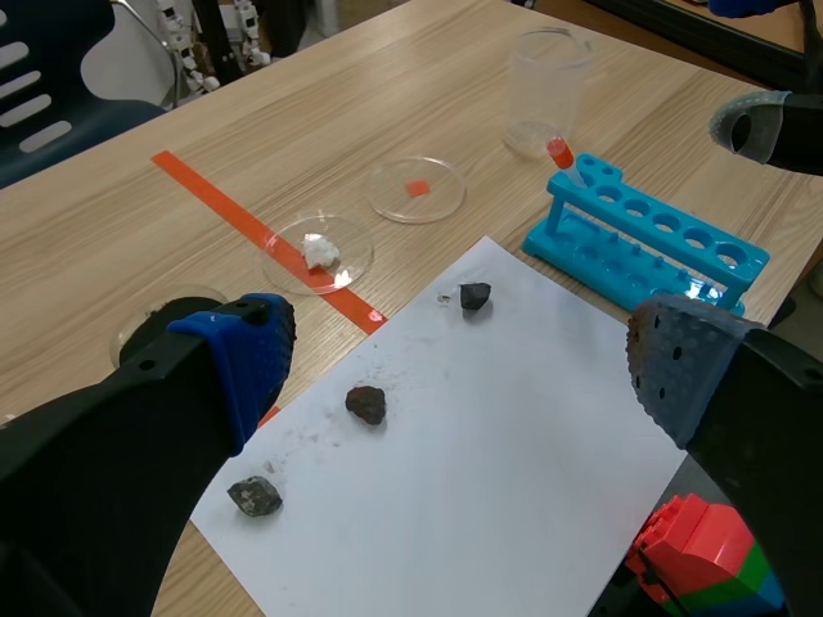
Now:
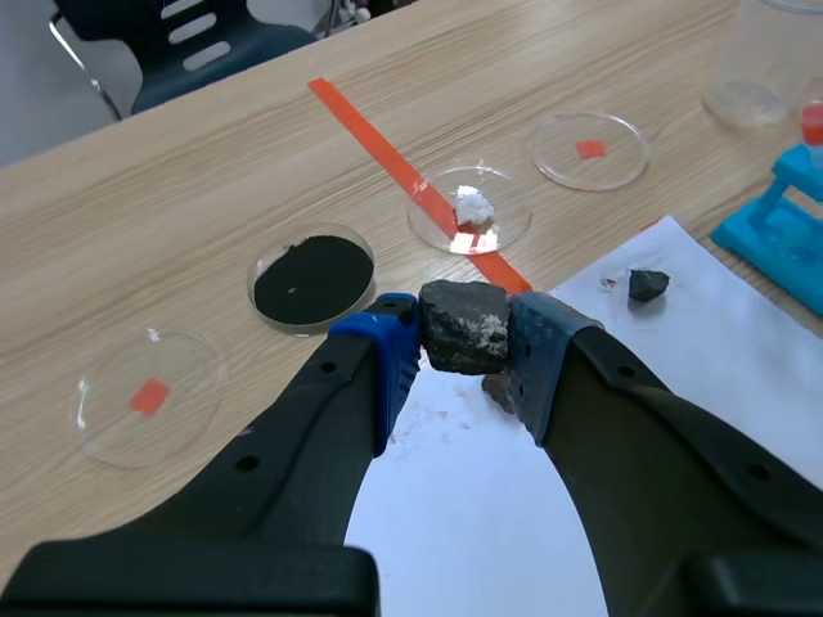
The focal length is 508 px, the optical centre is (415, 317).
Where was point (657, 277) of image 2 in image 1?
[481, 287]
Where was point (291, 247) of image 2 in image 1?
[152, 313]
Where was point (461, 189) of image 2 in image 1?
[307, 237]
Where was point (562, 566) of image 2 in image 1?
[434, 544]
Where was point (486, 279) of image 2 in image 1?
[339, 313]
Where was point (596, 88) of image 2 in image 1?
[416, 136]
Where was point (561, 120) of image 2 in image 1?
[390, 166]
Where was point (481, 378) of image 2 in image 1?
[344, 399]
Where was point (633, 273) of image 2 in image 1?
[462, 287]
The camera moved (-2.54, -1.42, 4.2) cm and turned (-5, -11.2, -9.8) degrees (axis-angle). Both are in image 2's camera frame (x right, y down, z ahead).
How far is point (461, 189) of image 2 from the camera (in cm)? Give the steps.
Match in image 1: (307, 237)
Lens distortion: small
Without the rotation = (307, 237) rotated by (5, 11.2, 9.8) degrees = (425, 184)
Parallax in x = 425 - 461 = -36 px
Pixels from centre = 425 - 415 = 10 px
Depth = (focal length × move right - pixels from centre × move ahead) / parallax = (508 × (-2.54) - 10 × 4.2) / (-36) = (-1290.32 - 42) / (-36) = -1332.32 / (-36) = 37.0 cm
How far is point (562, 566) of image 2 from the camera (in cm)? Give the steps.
Match in image 1: (434, 544)
Lens distortion: small
Without the rotation = (434, 544) rotated by (5, 11.2, 9.8) degrees = (497, 505)
Parallax in x = 497 - 562 = -65 px
Pixels from centre = 497 - 415 = 82 px
Depth = (focal length × move right - pixels from centre × move ahead) / parallax = (508 × (-2.54) - 82 × 4.2) / (-65) = (-1290.32 - 344.4) / (-65) = -1634.72 / (-65) = 25.1 cm
